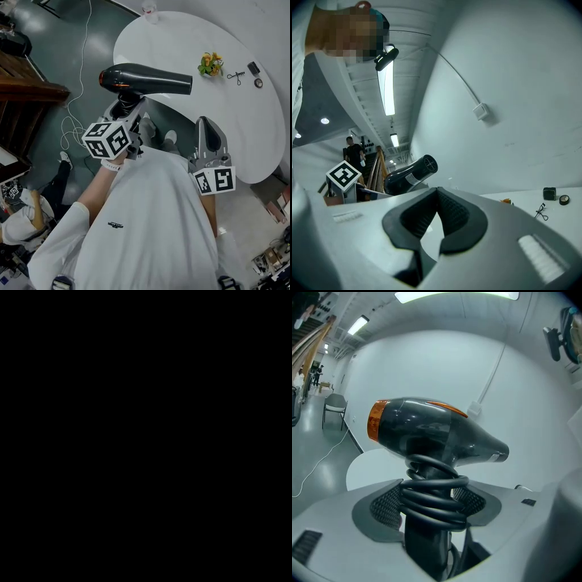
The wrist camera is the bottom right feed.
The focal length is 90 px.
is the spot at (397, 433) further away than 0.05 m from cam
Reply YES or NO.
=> YES
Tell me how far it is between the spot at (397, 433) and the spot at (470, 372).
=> ~0.829 m
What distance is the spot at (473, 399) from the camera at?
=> Maybe 0.628 m.
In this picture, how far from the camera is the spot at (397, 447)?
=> The spot at (397, 447) sits about 0.093 m away.
